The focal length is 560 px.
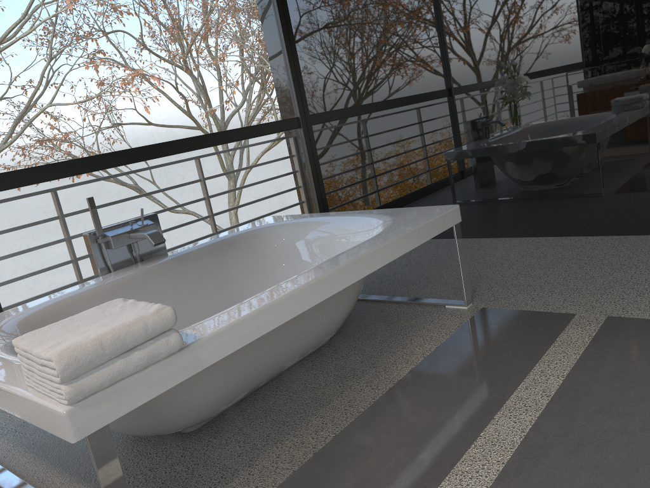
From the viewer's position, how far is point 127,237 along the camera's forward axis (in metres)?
2.81

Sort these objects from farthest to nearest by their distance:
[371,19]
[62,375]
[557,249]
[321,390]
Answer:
[371,19] → [557,249] → [321,390] → [62,375]

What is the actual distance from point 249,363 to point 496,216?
238cm

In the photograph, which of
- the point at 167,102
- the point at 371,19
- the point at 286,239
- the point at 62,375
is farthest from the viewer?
the point at 167,102

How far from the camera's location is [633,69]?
3.09 m

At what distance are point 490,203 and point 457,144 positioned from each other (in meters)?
0.46

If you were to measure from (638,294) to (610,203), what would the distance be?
3.37 feet

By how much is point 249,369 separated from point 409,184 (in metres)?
2.49

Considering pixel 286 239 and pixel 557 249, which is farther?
pixel 557 249

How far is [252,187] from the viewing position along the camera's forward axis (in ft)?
19.8

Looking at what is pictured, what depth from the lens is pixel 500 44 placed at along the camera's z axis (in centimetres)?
350

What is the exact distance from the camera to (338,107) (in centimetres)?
442

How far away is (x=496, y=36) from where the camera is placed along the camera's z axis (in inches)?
138

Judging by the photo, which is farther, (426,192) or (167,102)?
(167,102)

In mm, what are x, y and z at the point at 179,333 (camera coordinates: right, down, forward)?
(-379, 249, 1471)

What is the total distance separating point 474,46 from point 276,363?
8.16 feet

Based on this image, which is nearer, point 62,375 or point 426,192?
point 62,375

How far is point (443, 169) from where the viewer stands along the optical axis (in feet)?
13.1

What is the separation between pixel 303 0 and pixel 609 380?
3552mm

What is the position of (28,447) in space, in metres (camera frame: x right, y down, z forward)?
(-1.18, 0.83, 2.24)

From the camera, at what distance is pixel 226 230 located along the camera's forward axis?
7.08m

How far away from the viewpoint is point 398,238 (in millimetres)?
2282

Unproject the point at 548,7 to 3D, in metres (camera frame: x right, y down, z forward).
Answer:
(1.30, -1.34, 3.27)
